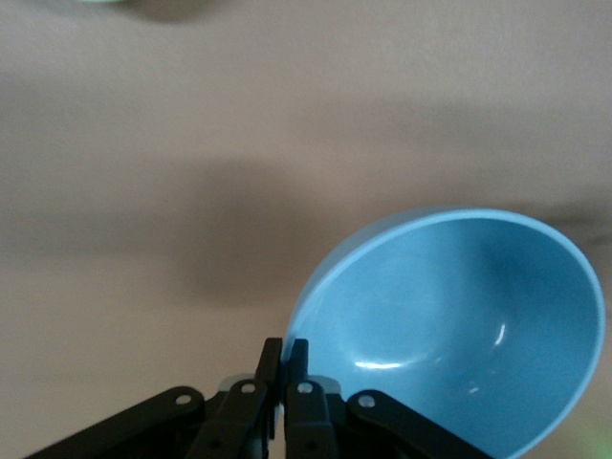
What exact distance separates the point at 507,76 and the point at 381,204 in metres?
0.142

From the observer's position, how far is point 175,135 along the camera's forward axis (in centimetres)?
28.5

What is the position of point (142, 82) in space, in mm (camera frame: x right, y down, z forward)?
(-121, -110, 268)

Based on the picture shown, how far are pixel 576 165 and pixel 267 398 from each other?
35.0cm

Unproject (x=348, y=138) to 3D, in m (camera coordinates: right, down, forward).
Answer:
(0.032, -0.077, 0.300)

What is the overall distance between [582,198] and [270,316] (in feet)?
1.039

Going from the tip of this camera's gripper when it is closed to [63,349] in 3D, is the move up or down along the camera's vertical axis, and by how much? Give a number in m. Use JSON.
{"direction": "down", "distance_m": 0.048}

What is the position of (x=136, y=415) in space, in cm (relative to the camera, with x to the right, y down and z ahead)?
(-4.8, 5.1, 10.3)

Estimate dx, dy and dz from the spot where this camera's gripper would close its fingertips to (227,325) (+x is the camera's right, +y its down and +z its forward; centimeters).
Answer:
(-6.9, 2.7, 19.4)

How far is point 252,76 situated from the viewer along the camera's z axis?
0.274 m

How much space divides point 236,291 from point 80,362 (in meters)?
0.172

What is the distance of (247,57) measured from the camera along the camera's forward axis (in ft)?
0.881

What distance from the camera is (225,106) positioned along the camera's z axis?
0.280m

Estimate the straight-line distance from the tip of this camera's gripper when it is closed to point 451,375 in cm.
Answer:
9.3

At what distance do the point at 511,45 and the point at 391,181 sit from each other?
0.137 m

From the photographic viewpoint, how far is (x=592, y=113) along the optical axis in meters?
0.313

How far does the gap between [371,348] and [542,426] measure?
83mm

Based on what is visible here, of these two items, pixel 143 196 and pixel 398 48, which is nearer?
pixel 398 48

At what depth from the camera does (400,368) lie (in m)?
0.202

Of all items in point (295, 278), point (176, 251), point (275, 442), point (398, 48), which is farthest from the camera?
point (295, 278)

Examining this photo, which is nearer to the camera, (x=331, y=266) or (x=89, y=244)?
(x=331, y=266)

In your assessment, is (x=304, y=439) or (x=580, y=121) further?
(x=580, y=121)

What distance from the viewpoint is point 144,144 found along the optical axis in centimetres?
28.5

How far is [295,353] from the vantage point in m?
0.145

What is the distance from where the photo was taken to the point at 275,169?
0.304 meters

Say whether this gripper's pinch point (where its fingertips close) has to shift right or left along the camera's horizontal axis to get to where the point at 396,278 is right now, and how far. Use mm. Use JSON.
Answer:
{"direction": "right", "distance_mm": 54}

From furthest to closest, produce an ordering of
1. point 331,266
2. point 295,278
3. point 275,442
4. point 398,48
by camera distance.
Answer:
1. point 295,278
2. point 398,48
3. point 275,442
4. point 331,266
